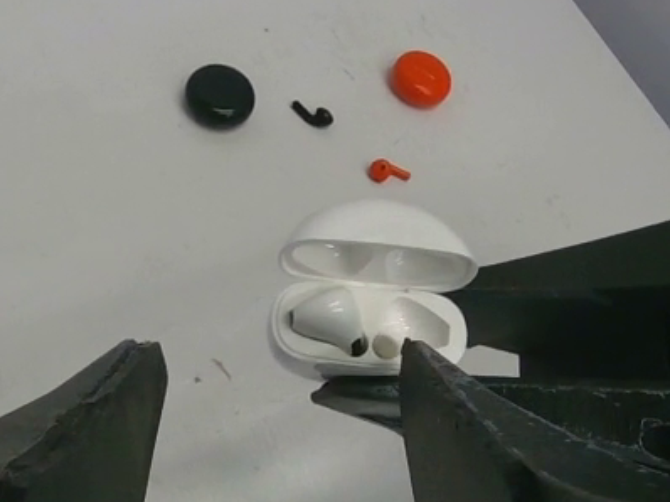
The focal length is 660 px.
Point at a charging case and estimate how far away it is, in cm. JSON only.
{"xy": [386, 251], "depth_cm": 15.3}
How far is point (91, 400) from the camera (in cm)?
10.4
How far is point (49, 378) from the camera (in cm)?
36.0
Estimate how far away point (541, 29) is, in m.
0.61
